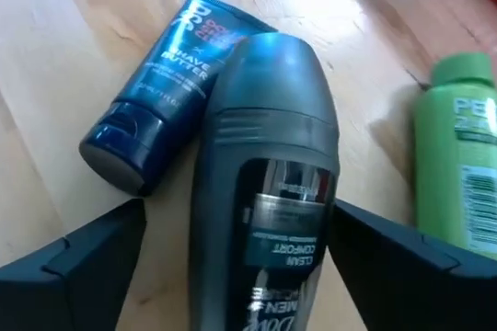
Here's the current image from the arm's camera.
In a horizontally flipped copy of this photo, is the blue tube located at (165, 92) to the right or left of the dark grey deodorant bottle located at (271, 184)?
Right.
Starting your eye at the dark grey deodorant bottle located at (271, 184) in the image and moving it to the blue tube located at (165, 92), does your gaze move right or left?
Left.
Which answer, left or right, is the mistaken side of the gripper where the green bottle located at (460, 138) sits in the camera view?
Left.
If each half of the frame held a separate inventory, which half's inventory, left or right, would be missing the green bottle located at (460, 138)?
Left.
